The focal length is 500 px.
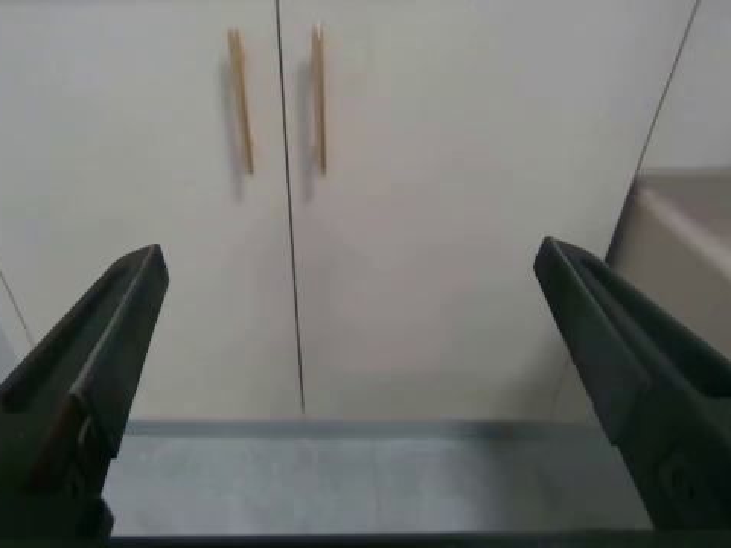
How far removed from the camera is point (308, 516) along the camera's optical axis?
77.8 centimetres

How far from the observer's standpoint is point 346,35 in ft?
1.602

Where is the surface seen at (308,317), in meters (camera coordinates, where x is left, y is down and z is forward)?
(0.081, 0.060, 0.685)

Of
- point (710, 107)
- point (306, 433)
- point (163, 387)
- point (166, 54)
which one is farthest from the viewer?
point (306, 433)

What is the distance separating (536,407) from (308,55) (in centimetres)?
62.9

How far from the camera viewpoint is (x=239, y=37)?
1.514ft

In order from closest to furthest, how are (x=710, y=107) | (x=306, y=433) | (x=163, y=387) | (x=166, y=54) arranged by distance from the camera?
(x=166, y=54), (x=710, y=107), (x=163, y=387), (x=306, y=433)

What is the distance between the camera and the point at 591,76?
53.1 cm

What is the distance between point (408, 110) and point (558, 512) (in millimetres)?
673

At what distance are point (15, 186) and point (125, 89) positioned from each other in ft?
0.631

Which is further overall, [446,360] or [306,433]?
[306,433]

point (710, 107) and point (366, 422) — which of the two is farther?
point (366, 422)

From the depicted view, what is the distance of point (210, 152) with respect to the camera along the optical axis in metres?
0.543

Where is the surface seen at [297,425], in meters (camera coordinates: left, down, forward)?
(0.123, 0.271, 0.878)

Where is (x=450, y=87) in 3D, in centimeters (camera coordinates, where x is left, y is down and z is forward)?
(-8.5, -19.2, 52.5)

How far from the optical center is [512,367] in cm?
76.2

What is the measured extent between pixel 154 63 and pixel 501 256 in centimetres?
45.9

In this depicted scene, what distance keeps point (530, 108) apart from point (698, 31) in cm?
16.4

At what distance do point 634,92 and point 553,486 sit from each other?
24.57 inches

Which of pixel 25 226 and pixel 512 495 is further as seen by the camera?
pixel 512 495

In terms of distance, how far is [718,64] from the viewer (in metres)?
0.536

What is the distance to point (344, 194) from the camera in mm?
584

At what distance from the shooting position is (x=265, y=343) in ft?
2.316
